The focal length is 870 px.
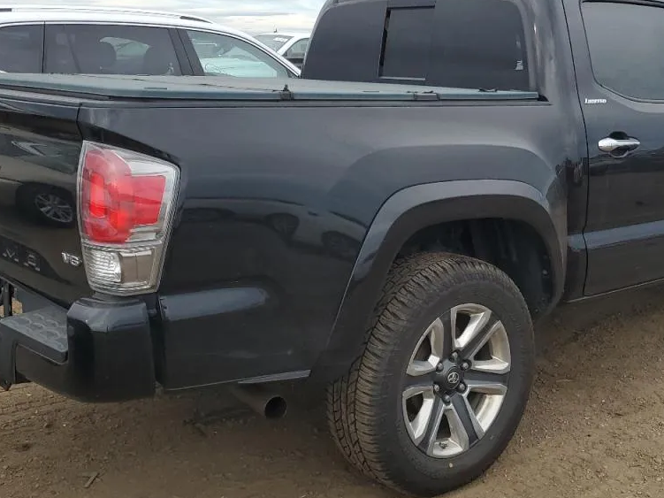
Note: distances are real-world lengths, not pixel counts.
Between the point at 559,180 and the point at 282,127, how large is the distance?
122 centimetres

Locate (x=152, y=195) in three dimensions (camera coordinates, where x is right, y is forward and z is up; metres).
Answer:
(-0.46, 2.31, 0.14)

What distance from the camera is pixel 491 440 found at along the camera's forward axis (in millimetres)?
3155

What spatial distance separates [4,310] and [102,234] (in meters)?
0.92

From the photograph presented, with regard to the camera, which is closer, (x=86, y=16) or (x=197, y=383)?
(x=197, y=383)

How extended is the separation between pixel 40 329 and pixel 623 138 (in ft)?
7.55

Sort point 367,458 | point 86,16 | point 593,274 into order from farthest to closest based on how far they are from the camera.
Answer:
point 86,16 > point 593,274 > point 367,458

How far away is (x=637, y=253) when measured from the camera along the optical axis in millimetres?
3613

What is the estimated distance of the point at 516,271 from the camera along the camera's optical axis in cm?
336

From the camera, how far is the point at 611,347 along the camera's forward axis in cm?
457

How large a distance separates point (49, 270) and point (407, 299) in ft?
3.55

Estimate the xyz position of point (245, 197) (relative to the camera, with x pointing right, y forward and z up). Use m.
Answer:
(-0.24, 2.44, 0.14)

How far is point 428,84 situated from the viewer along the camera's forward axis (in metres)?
3.77

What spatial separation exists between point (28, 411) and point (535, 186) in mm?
2364

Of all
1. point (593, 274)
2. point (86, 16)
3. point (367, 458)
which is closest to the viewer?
point (367, 458)

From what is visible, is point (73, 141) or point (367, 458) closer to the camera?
point (73, 141)

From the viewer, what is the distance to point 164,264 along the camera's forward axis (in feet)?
7.76

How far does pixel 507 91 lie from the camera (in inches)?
131

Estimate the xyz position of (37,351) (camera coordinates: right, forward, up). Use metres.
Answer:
(-0.81, 2.50, -0.28)

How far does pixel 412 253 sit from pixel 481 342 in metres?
0.40

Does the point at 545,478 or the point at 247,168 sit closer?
the point at 247,168

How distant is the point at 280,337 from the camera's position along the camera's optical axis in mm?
2587

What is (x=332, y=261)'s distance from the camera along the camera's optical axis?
260cm
